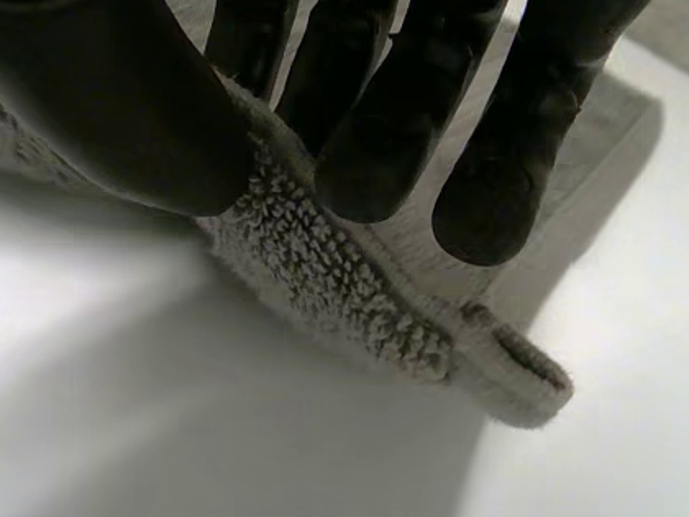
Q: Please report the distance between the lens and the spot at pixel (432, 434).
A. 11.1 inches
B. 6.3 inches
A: B
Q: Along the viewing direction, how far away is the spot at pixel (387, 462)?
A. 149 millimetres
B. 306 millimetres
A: A
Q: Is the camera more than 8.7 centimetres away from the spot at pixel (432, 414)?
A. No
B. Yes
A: B
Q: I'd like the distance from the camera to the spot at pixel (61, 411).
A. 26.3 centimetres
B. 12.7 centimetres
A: B
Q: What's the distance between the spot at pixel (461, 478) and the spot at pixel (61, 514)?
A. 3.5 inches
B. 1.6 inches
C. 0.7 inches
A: A
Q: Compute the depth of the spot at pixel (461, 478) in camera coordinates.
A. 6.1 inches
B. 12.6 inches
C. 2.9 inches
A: A
